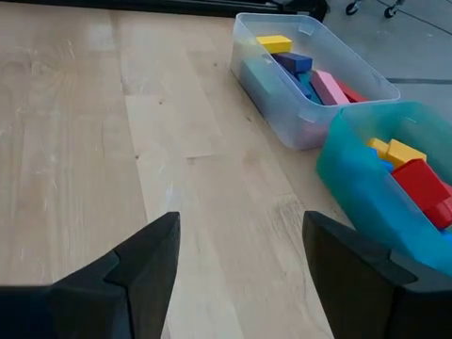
Operator: Which direction, left or right, do you sweep the blue block near (293, 61) to get it farther from the gripper, as the camera sees it?
A. left B. right
Robot: B
Operator: In the camera image, with column numbers increasing rightward, does the blue block near (293, 61) have a smaller or larger column number than the gripper?
A. smaller B. larger
Robot: B
